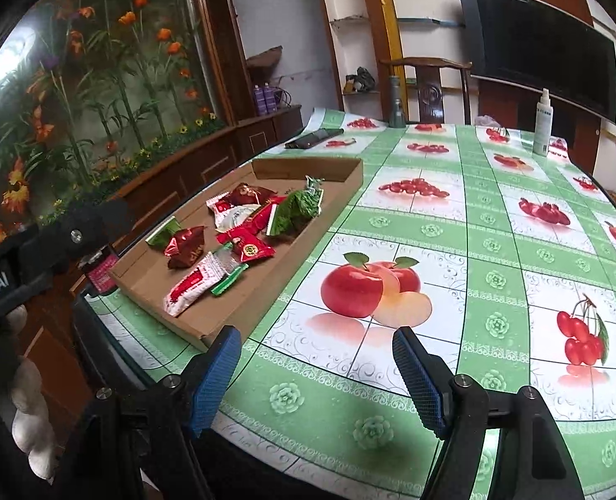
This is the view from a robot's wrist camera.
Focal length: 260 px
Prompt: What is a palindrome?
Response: A palindrome is a word or phrase that reads the same forwards and backwards.

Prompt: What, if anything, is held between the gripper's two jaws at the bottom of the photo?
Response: Nothing at all

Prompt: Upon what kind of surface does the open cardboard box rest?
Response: The box rests on a table covered with a patterned cloth.

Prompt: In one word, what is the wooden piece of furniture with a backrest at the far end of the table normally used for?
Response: Sitting

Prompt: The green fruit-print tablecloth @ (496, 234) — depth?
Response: roughly 218 mm

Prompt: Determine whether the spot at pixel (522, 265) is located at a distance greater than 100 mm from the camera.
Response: yes

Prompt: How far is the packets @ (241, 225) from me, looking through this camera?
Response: roughly 283 mm

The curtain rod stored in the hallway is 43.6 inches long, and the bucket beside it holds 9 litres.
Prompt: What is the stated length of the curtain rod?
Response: 43.6 inches

